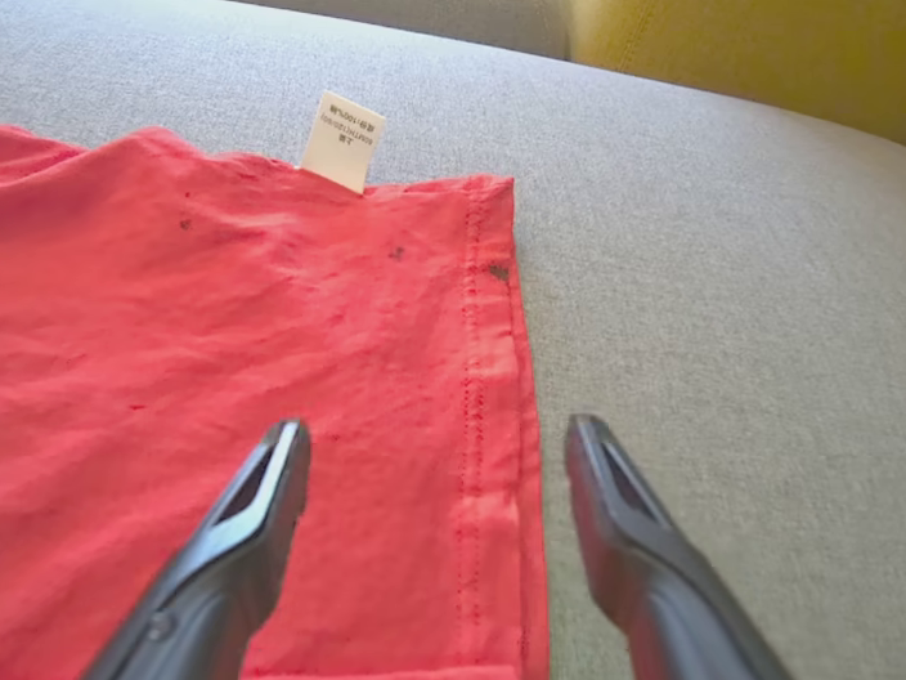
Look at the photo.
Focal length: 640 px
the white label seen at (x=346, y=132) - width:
0.9 inches.
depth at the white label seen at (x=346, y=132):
9.5 inches.
